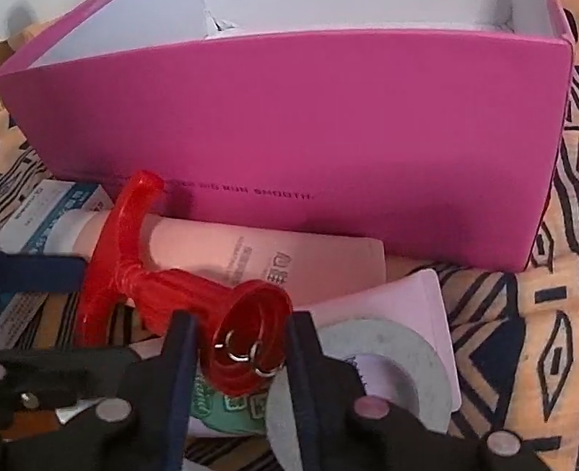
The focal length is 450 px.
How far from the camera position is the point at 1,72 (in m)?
0.22

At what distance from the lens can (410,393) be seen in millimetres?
133

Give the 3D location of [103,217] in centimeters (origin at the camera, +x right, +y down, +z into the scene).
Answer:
(-9.4, -0.9, 21.2)

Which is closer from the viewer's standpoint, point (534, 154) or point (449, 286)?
point (534, 154)

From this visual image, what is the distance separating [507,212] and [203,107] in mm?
121

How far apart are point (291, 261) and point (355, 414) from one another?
108 millimetres

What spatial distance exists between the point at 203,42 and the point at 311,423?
0.404 ft

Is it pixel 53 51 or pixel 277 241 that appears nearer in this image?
pixel 277 241

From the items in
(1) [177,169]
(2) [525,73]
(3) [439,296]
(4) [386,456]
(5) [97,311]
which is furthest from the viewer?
(1) [177,169]

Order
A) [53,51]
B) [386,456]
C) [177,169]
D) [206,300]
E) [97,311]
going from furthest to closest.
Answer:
[53,51] → [177,169] → [97,311] → [206,300] → [386,456]

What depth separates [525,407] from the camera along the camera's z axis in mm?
133

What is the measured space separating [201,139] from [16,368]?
116 mm

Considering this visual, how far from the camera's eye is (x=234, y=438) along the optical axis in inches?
5.95

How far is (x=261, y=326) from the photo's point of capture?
0.13 m

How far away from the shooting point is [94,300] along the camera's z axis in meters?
0.17

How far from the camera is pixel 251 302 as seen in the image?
0.416 feet

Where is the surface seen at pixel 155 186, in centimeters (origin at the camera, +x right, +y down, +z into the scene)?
(-6.0, -2.2, 19.2)

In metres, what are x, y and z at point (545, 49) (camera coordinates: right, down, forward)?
(0.071, -0.049, 0.099)

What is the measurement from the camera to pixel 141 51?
15.2cm

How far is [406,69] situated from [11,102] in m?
0.22

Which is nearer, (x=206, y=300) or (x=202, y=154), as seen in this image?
(x=206, y=300)

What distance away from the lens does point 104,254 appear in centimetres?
17.6

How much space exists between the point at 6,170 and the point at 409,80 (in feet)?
1.20
